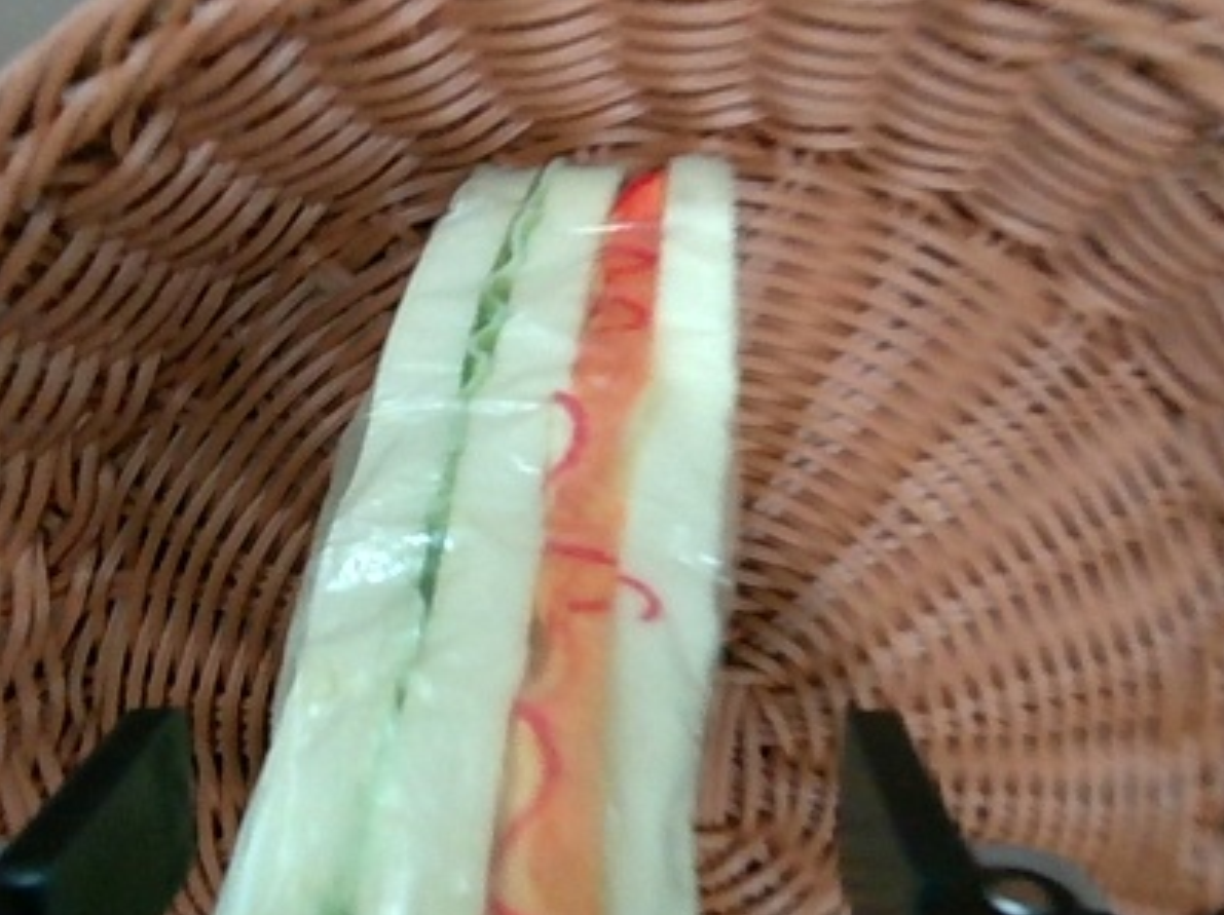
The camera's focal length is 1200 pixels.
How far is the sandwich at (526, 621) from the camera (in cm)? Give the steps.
Physical size ~ 5.1 cm
Endpoints: (298, 608), (720, 632)
Apparent size = sqrt((720 - 298)**2 + (632 - 608)**2) = 423 px
Depth = focal length * physical size / apparent size = 1200 * 5.1 / 423 = 14.5 cm
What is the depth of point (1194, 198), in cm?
18.3
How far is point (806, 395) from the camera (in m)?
0.215
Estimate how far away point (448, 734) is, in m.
0.127
